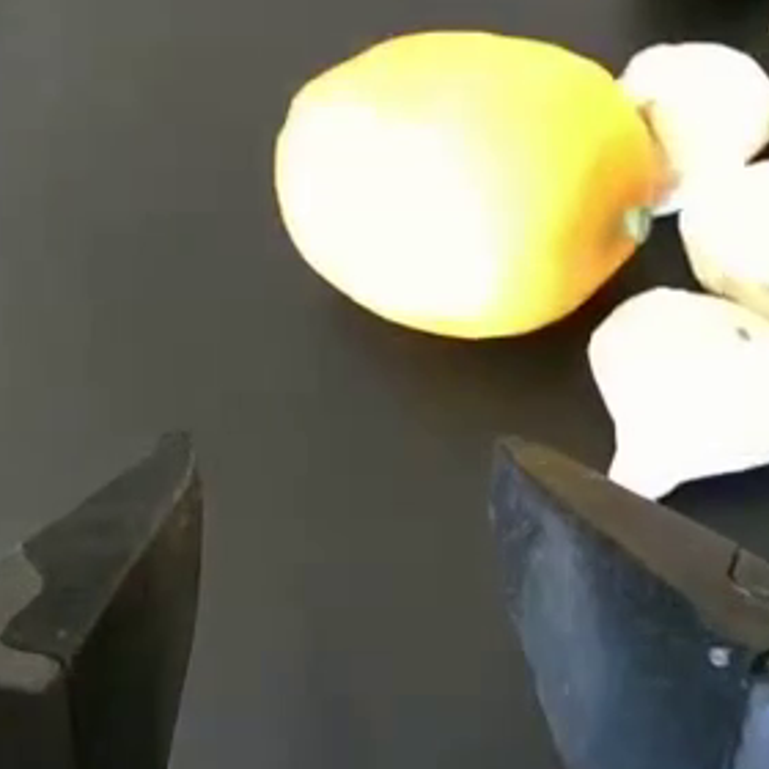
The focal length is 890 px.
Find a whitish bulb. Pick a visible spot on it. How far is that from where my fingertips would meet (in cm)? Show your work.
Where the fingertips would meet: pixel (351, 477), depth: about 11.0 cm
Whitish bulb: pixel (704, 377), depth: about 13.8 cm
Ahead = object depth - fingertip depth = 13.8 - 11.0 = 2.8 cm
Right of the fingertips: about 5.8 cm
Down from the fingertips: about -1.0 cm
Straight-line distance = sqrt(ahead^2 + right^2 + down^2) = sqrt(2.8^2 + 5.8^2 + (-1.0)^2) = 6.5 cm
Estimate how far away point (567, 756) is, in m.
0.086
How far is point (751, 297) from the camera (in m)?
0.147
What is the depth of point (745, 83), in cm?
16.4
